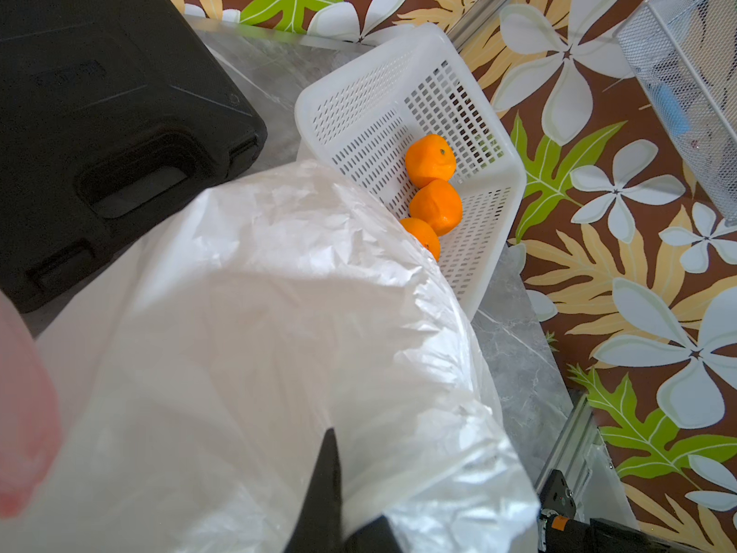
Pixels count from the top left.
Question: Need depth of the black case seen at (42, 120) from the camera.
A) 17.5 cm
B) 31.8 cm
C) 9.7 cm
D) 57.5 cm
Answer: A) 17.5 cm

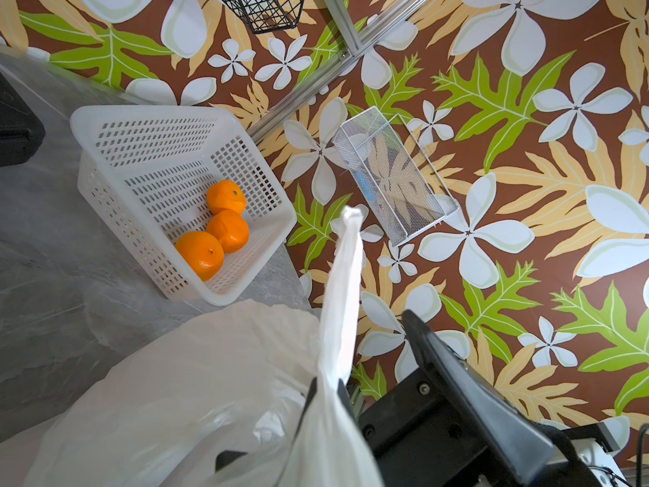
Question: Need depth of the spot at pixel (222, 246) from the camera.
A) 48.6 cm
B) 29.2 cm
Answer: A) 48.6 cm

